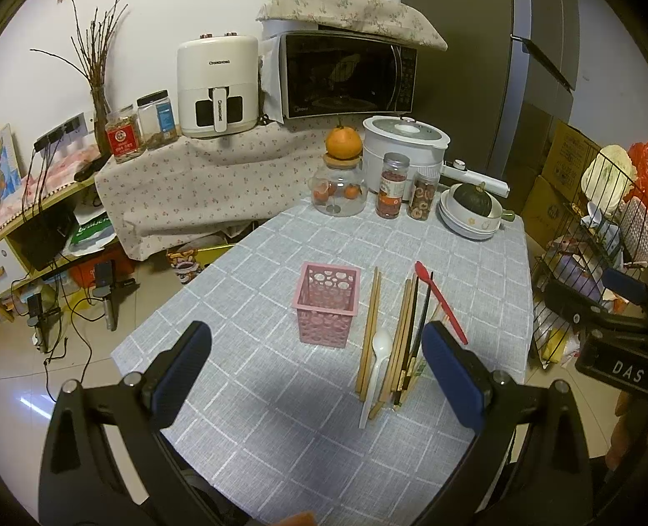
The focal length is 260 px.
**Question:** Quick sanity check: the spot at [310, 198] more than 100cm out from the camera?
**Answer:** No

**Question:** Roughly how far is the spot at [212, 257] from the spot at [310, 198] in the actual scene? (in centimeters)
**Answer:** 34cm

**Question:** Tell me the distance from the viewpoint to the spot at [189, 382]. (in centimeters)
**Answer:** 9cm

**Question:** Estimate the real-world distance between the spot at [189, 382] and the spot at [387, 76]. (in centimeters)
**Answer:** 85cm

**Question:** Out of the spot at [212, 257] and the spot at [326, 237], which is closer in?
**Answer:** The spot at [326, 237]

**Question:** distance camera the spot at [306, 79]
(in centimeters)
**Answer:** 54cm

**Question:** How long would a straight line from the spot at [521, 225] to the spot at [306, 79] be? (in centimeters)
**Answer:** 74cm

